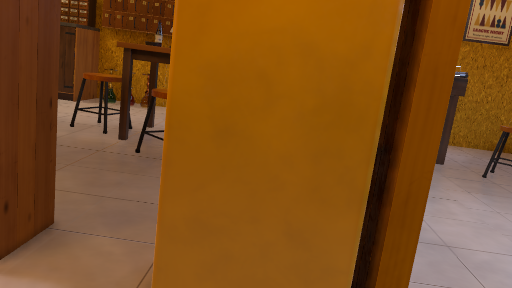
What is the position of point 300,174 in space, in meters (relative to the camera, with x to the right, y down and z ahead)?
(0.120, 0.082, 1.098)

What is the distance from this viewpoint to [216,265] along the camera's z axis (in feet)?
3.821

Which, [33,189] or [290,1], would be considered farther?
[33,189]

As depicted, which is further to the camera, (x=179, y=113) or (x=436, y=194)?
(x=436, y=194)

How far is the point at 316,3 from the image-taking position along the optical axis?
1013mm

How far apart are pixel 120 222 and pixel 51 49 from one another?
733 mm

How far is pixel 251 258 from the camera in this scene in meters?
1.153

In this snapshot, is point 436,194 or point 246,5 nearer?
point 246,5

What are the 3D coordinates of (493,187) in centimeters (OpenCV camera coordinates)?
(187.6, 34.4, 321.0)

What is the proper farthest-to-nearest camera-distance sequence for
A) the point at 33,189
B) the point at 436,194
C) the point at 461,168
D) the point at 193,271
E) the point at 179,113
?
the point at 461,168, the point at 436,194, the point at 33,189, the point at 193,271, the point at 179,113

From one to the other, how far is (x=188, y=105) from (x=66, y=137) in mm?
2330

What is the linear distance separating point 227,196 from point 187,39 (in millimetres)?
433

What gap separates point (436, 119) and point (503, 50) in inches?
189.22

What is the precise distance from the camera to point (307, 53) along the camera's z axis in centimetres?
103.7

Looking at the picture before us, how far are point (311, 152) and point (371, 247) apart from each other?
384 mm

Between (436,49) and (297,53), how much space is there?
0.344 metres

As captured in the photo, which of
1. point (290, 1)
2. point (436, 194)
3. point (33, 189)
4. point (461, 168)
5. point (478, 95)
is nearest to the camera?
point (290, 1)

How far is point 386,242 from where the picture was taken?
3.650ft

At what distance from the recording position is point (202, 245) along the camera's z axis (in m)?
1.156

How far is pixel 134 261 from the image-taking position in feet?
4.632

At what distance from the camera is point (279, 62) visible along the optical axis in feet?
3.432

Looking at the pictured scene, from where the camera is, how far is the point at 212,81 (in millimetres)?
1067

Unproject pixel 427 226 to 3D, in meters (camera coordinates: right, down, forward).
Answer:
(0.901, 0.433, 2.135)
